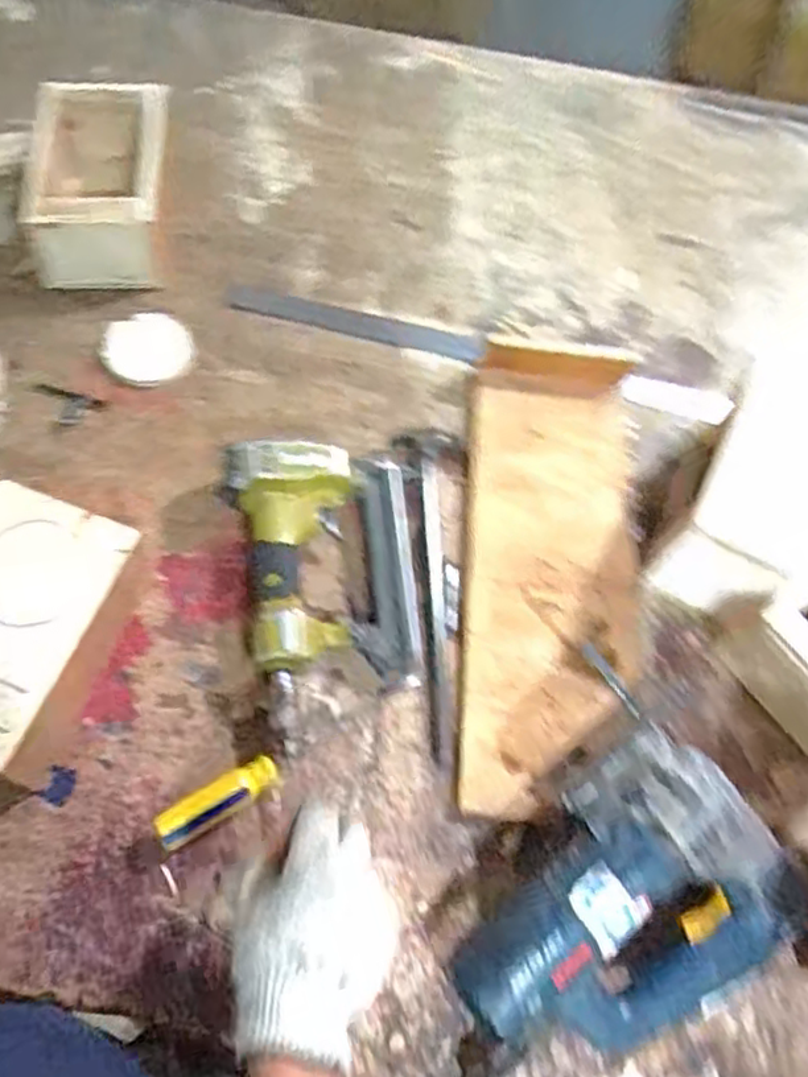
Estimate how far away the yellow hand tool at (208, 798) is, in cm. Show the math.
Edge pixels: (157, 838), (275, 762)
Actual size across the view ~ 10.6 cm
Apparent size = sqrt((275 - 157)**2 + (838 - 762)**2) = 140 px
Focal length ~ 820 px
Distance from the camera = focal length * actual size / apparent size = 820 * 10.6 / 140 = 62.1 cm
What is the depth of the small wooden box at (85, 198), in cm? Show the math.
Edge pixels: (93, 82), (93, 290)
Actual size across the view ~ 21.5 cm
Apparent size = 290 - 82 = 208 px
Distance from the camera = focal length * actual size / apparent size = 820 * 21.5 / 208 = 84.8 cm
